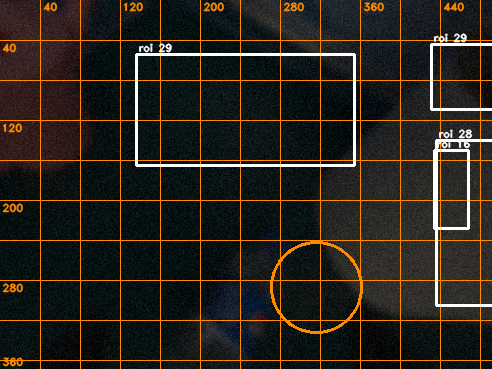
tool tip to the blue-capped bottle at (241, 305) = 11.9 cm.
